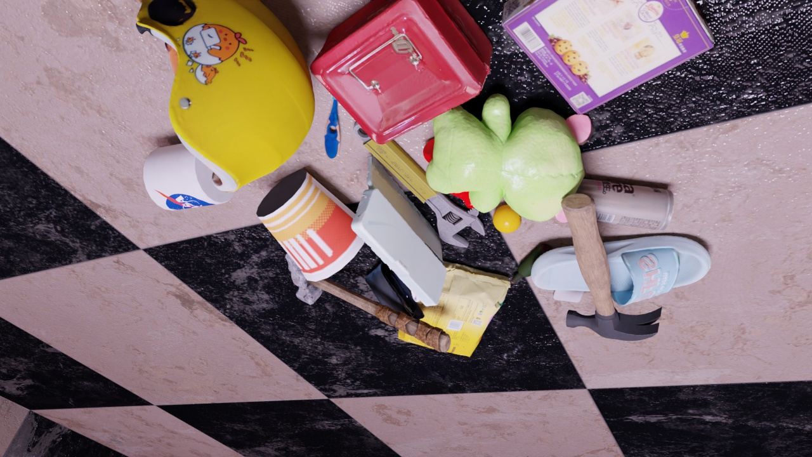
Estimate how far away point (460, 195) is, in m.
0.756
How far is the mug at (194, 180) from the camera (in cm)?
83.6
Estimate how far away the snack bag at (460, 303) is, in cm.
101.8
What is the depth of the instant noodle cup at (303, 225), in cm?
84.8
